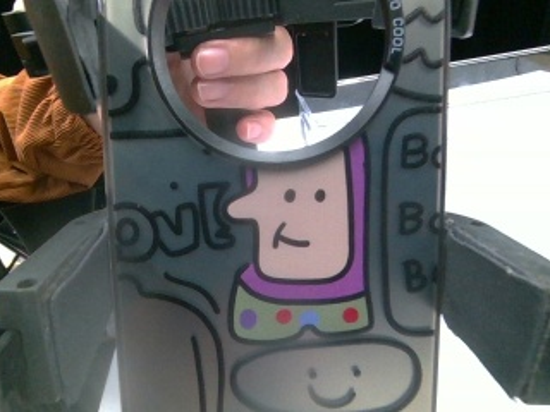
What's the depth to the spot at pixel column 229, row 172? Roughly is fine.
=> I'd say 7 cm.
Okay, the spot at pixel column 537, row 239 versus the spot at pixel column 365, row 194: which one's closer to the camera?
=> The closer one is the spot at pixel column 365, row 194.
How far away from the viewer does the spot at pixel column 193, row 388 sit? Roughly is fine.
=> 8 cm or so.
Is the spot at pixel column 351, row 273 less than 5 cm away from where the picture was taken? (yes/no)
=> No
Distance between the spot at pixel column 537, row 239 and the spot at pixel column 193, row 388 please
Roughly is fine.
=> About 25 cm, straight-line.
Depth estimate for the spot at pixel column 442, row 98, please. Roughly is fine.
=> Depth: 8 cm.
Estimate the distance from the camera to the spot at pixel column 439, row 282. Roughly is fine.
=> Approximately 8 cm.
